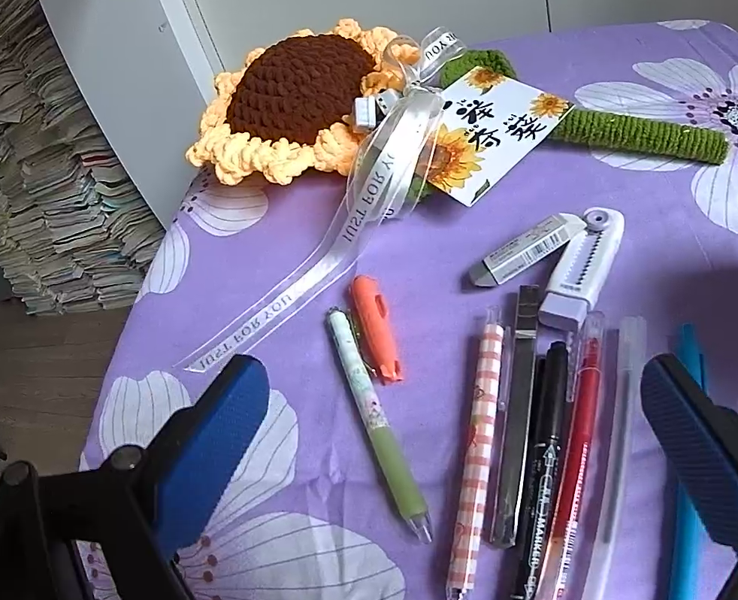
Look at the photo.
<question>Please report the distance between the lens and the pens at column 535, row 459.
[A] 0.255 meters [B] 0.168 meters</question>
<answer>B</answer>
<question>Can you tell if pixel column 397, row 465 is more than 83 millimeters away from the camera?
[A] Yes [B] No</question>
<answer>A</answer>
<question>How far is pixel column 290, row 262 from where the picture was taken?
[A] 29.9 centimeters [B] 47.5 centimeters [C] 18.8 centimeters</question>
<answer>A</answer>
